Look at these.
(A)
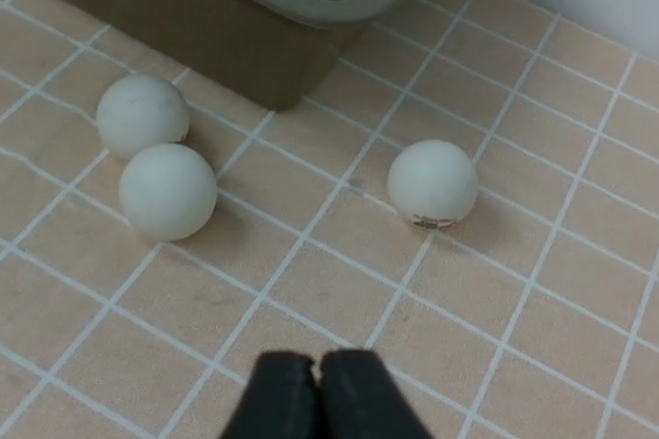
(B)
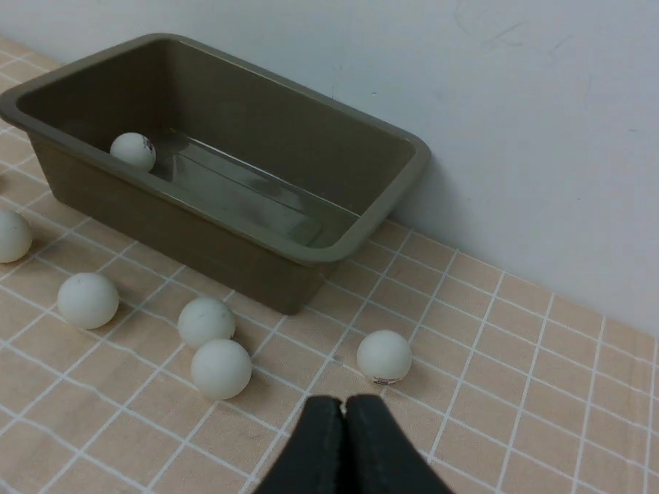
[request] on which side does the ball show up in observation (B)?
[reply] Left.
